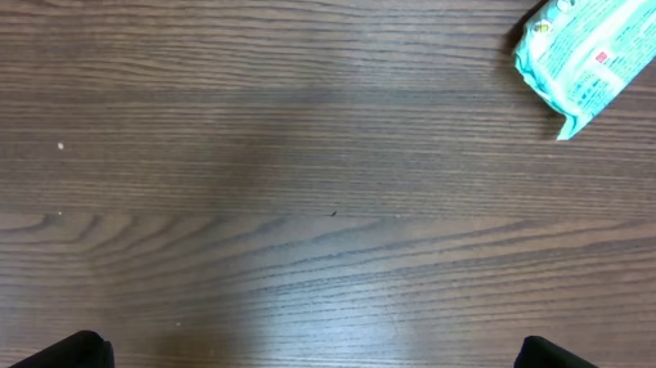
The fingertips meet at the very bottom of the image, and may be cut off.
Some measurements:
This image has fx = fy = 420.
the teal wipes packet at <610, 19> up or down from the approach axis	up
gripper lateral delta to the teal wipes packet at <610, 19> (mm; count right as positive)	175
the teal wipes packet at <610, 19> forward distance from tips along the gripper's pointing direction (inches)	7.6
